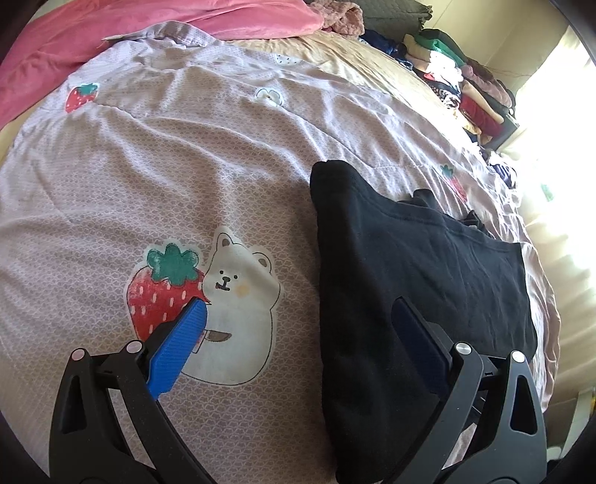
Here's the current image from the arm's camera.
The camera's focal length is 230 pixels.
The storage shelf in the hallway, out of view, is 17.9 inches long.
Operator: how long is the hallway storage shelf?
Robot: 17.9 inches
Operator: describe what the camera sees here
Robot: An open two-finger gripper is over a bed with a pale printed cover, with a black piece of cloth laid on it and a stack of folded fabrics in the back.
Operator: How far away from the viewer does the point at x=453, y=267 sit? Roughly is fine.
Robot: 0.17 m
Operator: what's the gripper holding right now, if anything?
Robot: Nothing, the jaws are open
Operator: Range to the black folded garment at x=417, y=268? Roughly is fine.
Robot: 0.15 m
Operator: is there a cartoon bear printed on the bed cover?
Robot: Yes, a white one
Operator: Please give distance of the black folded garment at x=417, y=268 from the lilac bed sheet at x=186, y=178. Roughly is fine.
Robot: 0.18 m
